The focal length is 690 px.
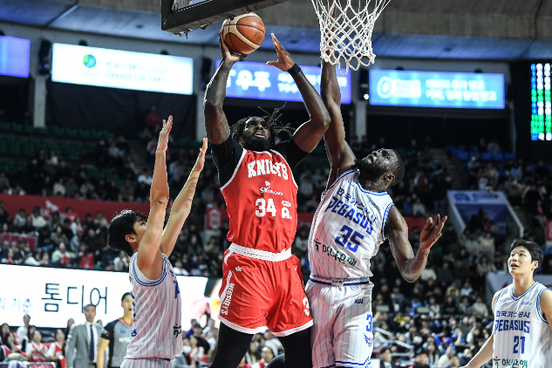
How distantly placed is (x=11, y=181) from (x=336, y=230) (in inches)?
568

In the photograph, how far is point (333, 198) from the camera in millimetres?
4850

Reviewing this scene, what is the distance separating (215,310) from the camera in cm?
1197

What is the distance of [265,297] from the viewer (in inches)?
173

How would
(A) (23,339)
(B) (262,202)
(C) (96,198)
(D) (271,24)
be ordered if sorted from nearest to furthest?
1. (B) (262,202)
2. (A) (23,339)
3. (C) (96,198)
4. (D) (271,24)

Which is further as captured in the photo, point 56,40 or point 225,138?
point 56,40

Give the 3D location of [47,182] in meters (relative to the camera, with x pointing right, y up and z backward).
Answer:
(-5.63, 0.03, -16.90)

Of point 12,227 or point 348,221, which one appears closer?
point 348,221

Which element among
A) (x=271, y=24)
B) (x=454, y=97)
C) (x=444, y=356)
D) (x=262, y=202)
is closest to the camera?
(x=262, y=202)

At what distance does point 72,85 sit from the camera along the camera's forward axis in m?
21.8

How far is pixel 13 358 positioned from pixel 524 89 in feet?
65.3

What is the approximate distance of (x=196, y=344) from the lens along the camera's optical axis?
441 inches

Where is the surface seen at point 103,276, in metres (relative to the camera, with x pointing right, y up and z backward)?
(-2.73, -1.45, -10.85)

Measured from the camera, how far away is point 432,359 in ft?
39.6

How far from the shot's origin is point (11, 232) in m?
13.8

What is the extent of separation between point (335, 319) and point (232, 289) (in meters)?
0.72

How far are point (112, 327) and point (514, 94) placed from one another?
813 inches

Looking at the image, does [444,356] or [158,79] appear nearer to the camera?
[444,356]

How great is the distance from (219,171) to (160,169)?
69 centimetres

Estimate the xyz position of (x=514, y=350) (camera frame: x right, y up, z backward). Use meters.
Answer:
(1.81, -1.26, -5.24)

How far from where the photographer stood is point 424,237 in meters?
4.39

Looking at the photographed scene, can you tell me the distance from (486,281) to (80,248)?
32.2 ft

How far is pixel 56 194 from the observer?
1657 centimetres
